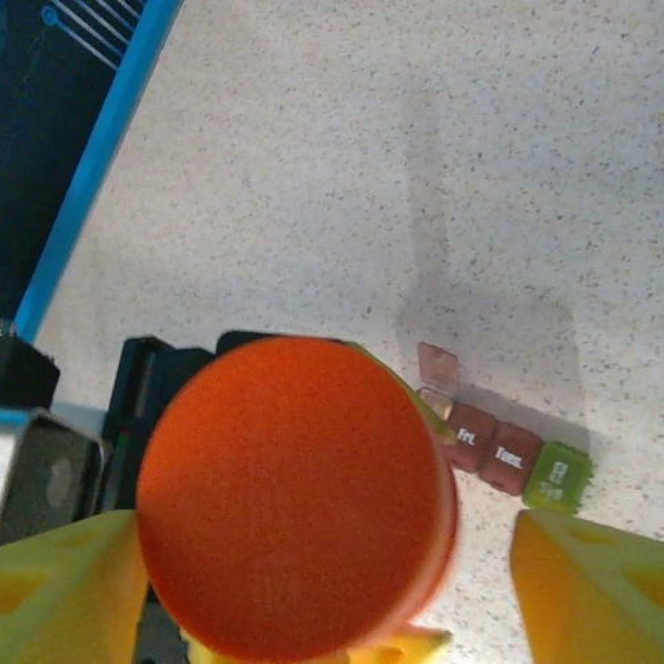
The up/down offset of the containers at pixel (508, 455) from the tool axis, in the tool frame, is 134 mm down.
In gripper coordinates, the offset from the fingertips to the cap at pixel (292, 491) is 6 mm left, 16 mm up and 6 mm back.
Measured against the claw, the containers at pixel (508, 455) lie right.
